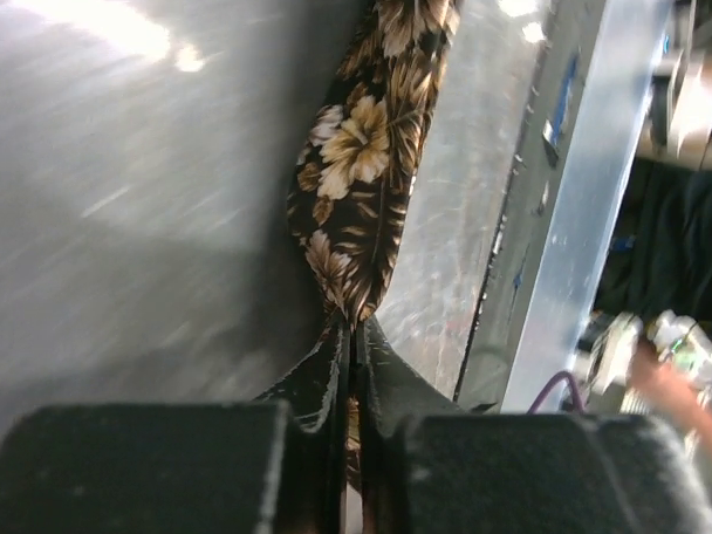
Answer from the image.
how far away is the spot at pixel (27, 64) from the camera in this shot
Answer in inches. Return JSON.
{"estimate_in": 3.3}
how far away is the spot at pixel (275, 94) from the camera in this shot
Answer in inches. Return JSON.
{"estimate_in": 5.1}
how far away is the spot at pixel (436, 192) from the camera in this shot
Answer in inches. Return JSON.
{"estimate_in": 8.8}
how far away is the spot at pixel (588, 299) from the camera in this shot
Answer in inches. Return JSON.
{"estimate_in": 26.2}
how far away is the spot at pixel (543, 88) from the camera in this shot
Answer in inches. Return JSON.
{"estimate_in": 12.2}
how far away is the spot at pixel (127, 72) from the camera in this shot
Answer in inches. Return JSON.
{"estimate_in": 3.8}
